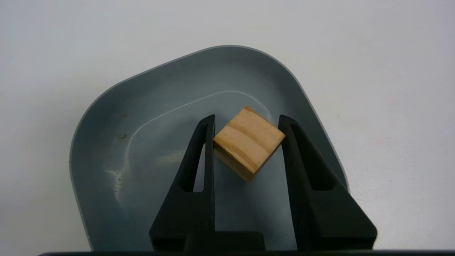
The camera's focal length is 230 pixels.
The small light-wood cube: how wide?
2.5 centimeters
